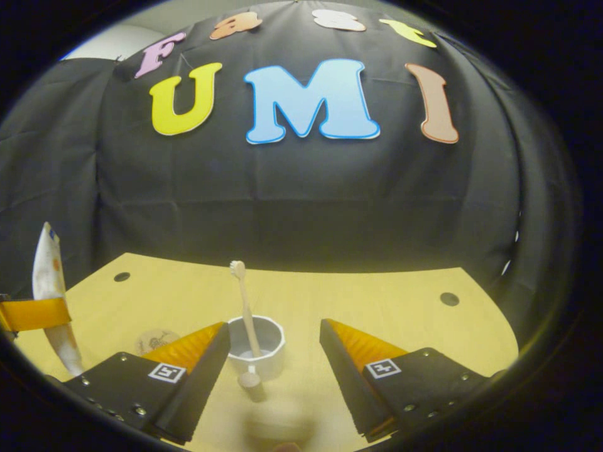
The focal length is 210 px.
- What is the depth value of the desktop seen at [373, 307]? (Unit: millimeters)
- 368 millimeters.
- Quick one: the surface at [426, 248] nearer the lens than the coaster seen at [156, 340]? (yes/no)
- No.
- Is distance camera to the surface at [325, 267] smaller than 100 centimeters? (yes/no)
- Yes.
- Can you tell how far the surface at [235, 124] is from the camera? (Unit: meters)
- 0.505 meters.
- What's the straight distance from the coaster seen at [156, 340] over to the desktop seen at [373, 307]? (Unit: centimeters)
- 42.0 centimeters.
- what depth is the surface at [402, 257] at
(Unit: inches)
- 21.7 inches.
